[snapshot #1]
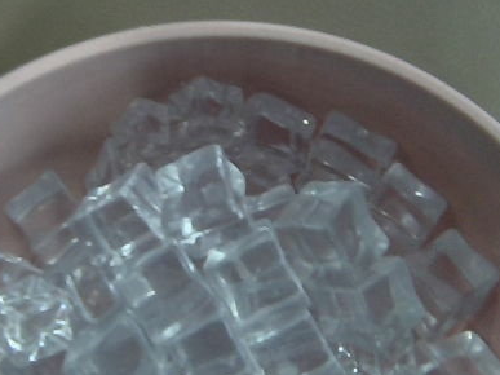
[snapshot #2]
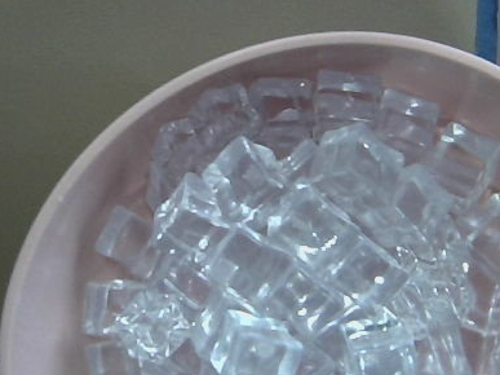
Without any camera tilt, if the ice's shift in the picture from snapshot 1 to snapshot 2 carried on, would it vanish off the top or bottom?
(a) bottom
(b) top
b
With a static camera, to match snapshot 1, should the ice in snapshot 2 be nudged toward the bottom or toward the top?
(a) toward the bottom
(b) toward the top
a
